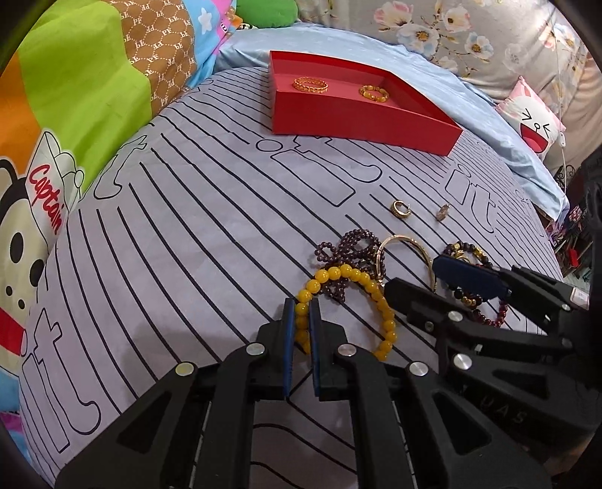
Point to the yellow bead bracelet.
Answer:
(354, 301)

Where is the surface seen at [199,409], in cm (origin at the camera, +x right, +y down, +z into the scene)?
(-3.3, 5.4, 5.6)

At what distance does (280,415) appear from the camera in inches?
3.73

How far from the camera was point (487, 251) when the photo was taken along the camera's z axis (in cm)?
18.0

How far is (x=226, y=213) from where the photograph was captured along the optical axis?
0.15 metres

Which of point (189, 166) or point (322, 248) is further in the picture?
point (189, 166)

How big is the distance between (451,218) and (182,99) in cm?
36.6

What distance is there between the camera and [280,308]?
128 mm

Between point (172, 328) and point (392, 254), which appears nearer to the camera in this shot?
point (172, 328)

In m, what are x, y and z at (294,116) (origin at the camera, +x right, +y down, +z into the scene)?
(-0.006, -0.123, 0.199)

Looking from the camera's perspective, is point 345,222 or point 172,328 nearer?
point 172,328

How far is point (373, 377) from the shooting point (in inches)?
2.45

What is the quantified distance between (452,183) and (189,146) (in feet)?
0.95

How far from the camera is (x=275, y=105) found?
0.18m

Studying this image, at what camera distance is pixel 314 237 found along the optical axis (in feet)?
0.51

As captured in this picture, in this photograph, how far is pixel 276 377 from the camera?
0.220 feet

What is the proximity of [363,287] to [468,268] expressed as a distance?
0.07m

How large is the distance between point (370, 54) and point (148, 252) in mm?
758
